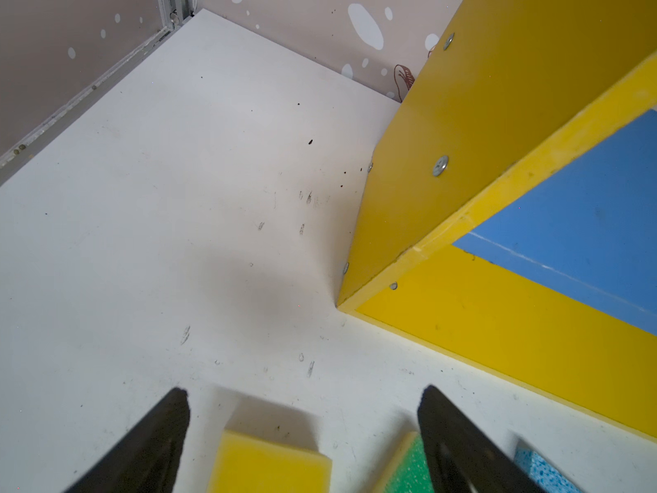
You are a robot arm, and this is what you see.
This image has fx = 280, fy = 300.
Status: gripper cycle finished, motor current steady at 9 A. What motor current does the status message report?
9 A
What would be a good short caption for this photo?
Gripper above colourful pieces on a white surface
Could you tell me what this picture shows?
A gripper's dark fingers reach over a scuffed white surface with small yellow, green and blue blocks or sponges, beside a big yellow box-like structure with a blue panel inside.
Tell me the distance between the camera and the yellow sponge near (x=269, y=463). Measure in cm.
That's 16.2cm.
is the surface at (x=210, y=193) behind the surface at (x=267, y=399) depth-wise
yes
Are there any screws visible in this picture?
Yes, there are.
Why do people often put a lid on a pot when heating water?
To trap heat so it boils faster
